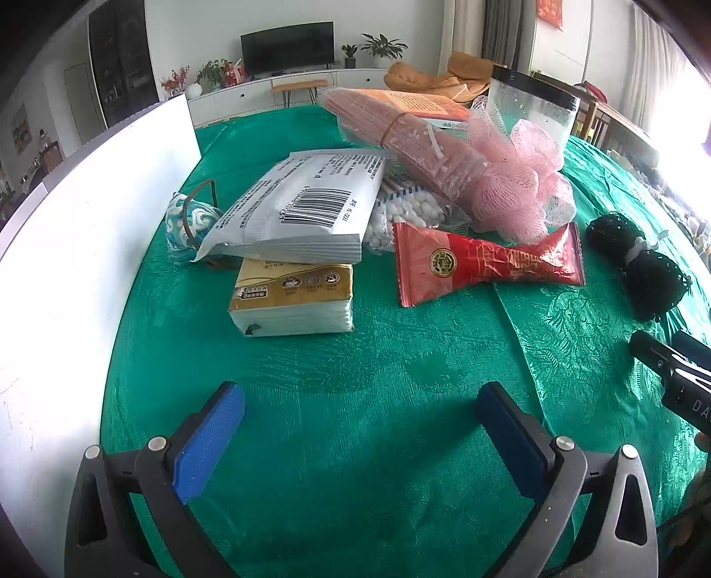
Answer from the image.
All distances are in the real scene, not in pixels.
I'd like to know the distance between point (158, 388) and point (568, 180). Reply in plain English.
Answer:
Roughly 17.8 inches.
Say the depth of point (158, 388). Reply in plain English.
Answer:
The camera is 4.3 inches from point (158, 388).
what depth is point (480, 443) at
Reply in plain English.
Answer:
The depth is 3.8 inches.
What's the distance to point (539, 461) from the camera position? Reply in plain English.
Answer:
2.2 inches, roughly.
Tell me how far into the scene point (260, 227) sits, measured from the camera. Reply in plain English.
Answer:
Somewhere near 4.4 inches.
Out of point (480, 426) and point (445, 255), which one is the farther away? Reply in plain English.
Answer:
My answer is point (445, 255).
